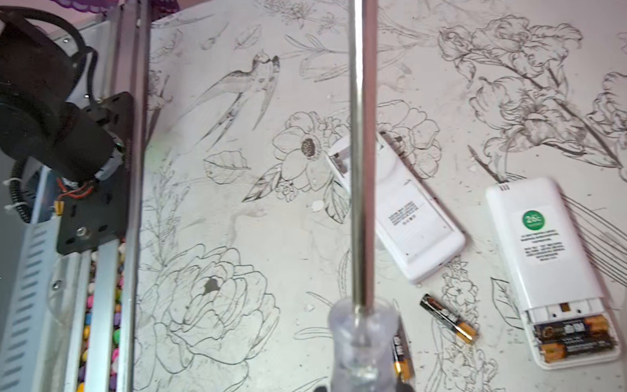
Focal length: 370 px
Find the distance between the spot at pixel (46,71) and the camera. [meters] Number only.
0.361
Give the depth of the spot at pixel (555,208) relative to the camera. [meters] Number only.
0.255
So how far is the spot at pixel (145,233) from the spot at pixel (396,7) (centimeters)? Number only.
37.3
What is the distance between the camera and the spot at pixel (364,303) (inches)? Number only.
3.2
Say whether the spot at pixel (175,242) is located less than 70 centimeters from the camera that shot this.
yes
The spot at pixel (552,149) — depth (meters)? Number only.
0.296
